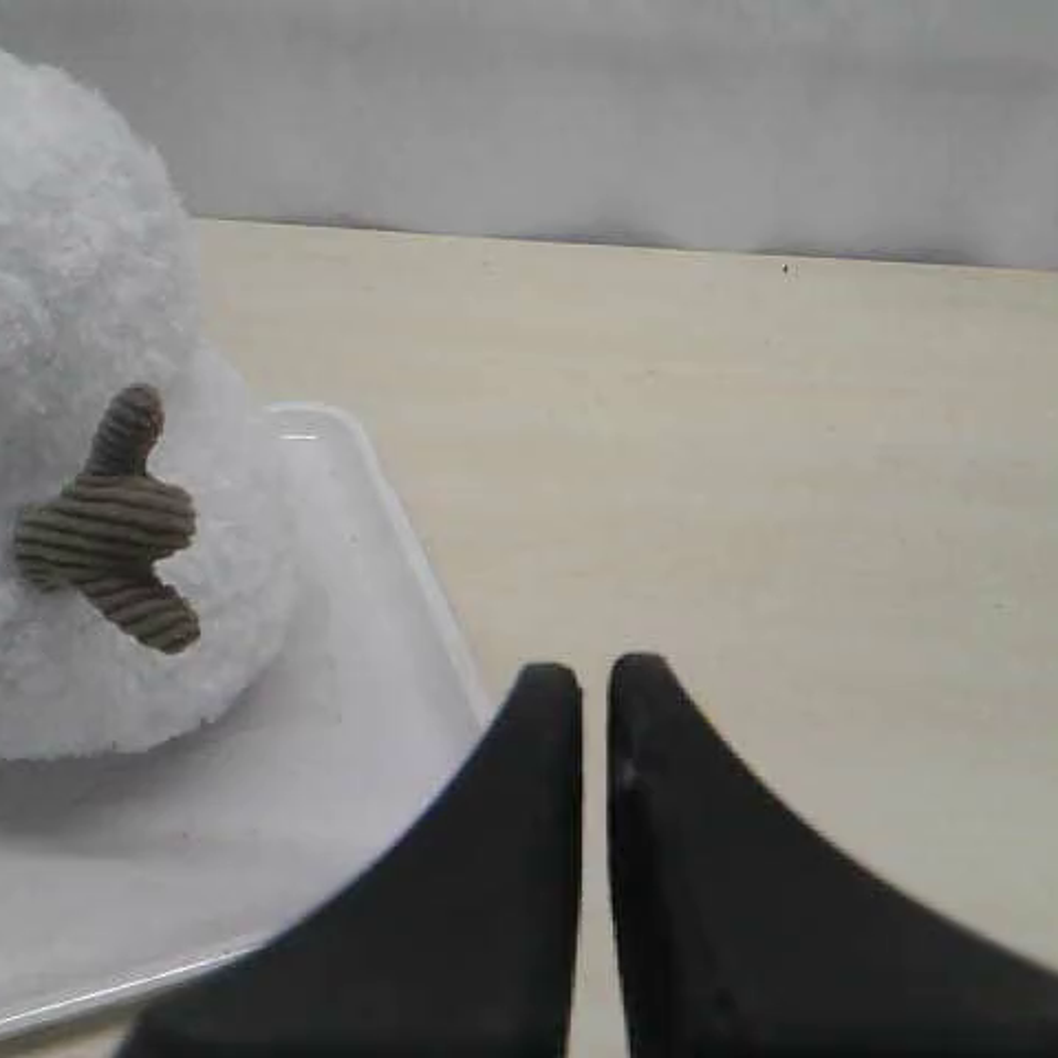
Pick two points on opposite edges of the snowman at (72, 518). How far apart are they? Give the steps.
Actual size ≈ 17.4 cm
Endpoints: (72, 82), (72, 754)
Apparent size = 754 - 82 = 672 px
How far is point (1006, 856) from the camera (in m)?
0.332
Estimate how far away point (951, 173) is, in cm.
68.3
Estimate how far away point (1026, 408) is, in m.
0.561
